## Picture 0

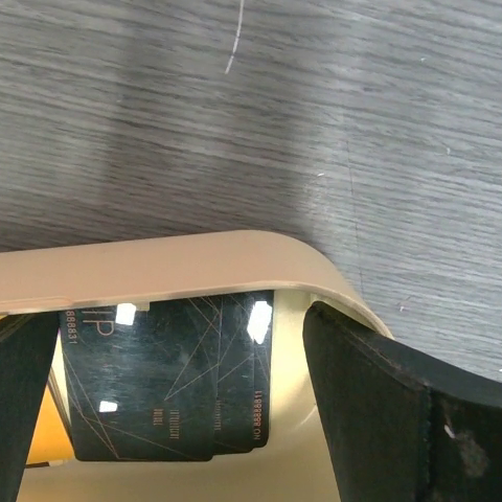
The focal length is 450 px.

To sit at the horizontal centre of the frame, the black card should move right.
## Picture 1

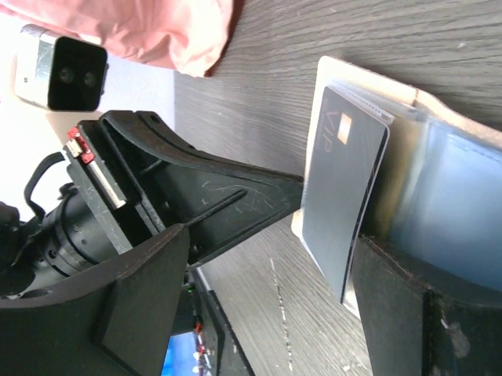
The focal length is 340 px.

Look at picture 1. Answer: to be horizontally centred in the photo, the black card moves left.
